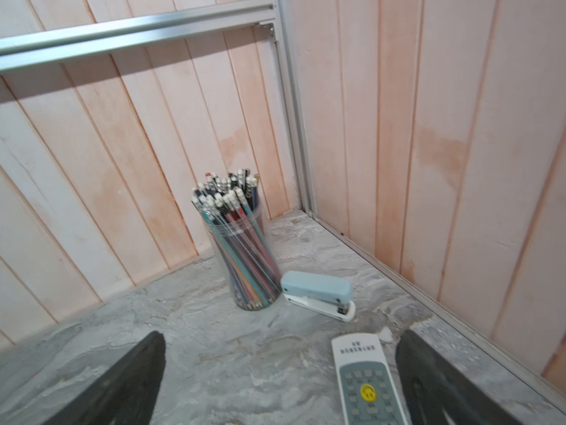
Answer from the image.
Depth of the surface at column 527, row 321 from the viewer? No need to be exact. 27cm
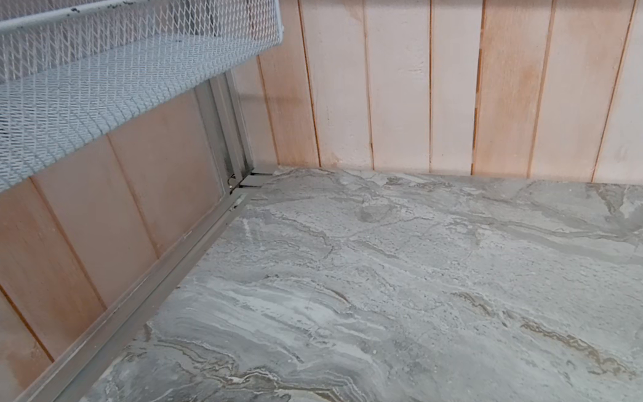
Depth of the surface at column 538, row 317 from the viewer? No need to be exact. 25cm
